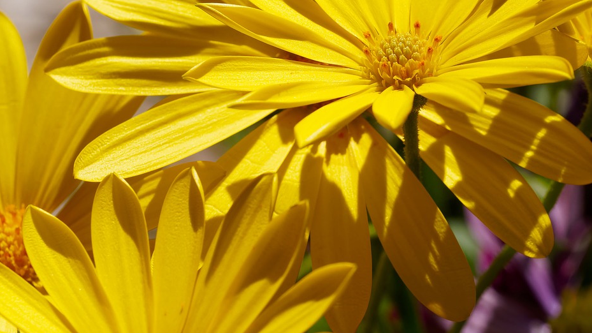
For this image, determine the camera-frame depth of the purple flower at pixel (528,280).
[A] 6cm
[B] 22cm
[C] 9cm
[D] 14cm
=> [B]
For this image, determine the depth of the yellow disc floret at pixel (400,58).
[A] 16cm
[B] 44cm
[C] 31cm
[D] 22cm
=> [A]
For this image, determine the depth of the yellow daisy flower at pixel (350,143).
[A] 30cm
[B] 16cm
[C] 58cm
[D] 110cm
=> [B]
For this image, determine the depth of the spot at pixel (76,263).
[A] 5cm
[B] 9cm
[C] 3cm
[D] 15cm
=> [D]
